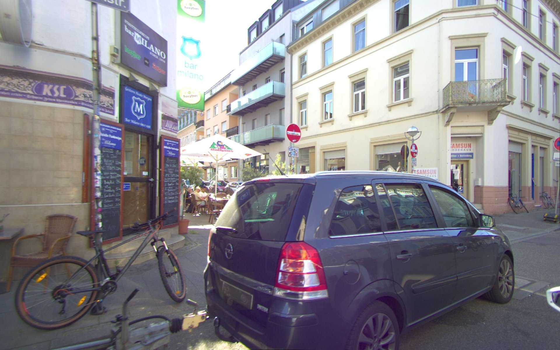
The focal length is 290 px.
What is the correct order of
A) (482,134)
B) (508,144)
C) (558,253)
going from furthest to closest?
1. (508,144)
2. (482,134)
3. (558,253)

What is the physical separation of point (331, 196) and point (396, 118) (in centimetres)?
1460

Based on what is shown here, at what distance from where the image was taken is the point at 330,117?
19.5 m

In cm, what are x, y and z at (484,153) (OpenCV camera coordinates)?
(924, -103, 1308)

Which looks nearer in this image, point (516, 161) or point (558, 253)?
point (558, 253)

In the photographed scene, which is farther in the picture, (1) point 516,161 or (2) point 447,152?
(1) point 516,161

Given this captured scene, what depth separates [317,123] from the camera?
20.8 metres

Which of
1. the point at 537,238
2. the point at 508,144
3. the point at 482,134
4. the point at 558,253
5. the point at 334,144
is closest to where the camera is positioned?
the point at 558,253

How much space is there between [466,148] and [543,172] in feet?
24.3

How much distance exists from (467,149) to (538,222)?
423cm

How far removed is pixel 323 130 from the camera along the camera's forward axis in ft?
66.2

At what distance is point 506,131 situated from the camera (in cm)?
1403

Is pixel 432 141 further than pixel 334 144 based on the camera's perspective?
No

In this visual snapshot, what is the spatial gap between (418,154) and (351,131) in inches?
191

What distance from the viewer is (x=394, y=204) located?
102 inches

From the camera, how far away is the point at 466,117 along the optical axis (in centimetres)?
1323

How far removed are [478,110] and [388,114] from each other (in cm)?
415

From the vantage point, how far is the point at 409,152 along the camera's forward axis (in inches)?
473

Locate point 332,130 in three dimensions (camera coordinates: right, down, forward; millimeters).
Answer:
(3378, -3006, 19374)

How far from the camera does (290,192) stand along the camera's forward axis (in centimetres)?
214

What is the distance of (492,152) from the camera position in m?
13.2

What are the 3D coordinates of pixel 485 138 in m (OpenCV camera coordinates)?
(9.26, -1.71, 13.05)

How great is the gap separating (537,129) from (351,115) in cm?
1057
